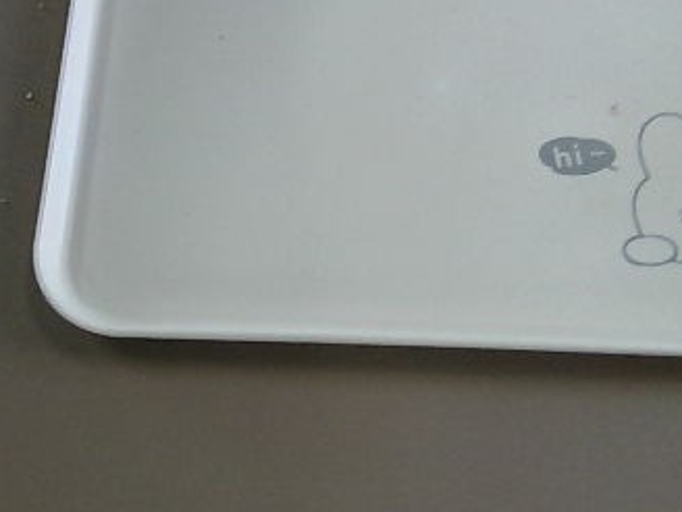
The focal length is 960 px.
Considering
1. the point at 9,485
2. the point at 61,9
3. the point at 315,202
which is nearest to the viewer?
the point at 9,485

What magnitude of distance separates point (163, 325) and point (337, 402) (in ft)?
0.225

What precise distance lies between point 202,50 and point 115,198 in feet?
0.240

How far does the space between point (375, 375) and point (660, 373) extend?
99 millimetres

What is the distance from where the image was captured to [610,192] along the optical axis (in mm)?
371

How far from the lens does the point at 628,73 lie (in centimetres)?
39.0

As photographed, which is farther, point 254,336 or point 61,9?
point 61,9

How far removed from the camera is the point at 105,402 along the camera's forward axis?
1.116 feet

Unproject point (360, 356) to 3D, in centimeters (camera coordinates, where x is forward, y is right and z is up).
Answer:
(34.8, 0.7, -3.6)

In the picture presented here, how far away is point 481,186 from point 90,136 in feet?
0.507

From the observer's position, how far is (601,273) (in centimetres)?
36.0

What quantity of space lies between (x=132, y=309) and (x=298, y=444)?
7.9 cm

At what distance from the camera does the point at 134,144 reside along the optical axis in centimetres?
37.6

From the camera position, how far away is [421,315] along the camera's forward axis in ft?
1.160

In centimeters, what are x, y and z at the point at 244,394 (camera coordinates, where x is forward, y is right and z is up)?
(34.2, -3.5, -4.9)

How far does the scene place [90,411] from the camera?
33.9 cm

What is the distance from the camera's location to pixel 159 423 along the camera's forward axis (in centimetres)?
33.8

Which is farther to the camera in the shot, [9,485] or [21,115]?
[21,115]

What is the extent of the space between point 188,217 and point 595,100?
0.541ft

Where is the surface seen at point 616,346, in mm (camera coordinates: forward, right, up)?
(342, 94, -31)

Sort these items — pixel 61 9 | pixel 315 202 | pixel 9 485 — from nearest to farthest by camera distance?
1. pixel 9 485
2. pixel 315 202
3. pixel 61 9

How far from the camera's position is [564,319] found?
1.160 ft
